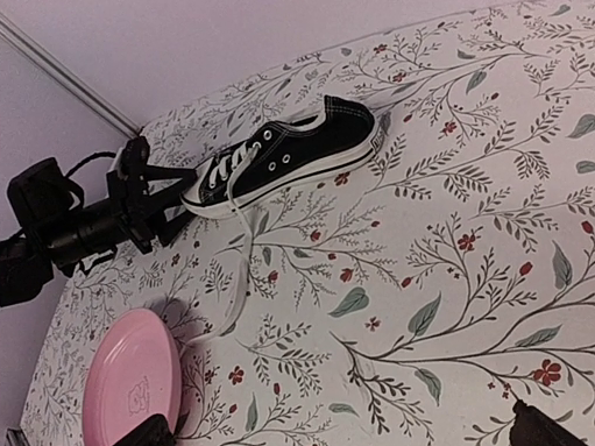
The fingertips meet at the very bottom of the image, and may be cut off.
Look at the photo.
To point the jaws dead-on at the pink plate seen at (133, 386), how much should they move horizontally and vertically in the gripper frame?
Shift 227 mm to the left and 224 mm down.

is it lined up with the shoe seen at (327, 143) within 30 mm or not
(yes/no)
Yes

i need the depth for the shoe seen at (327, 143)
Roughly 348 mm from the viewpoint.

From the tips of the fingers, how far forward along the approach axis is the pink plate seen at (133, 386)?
211 mm from the fingertips.

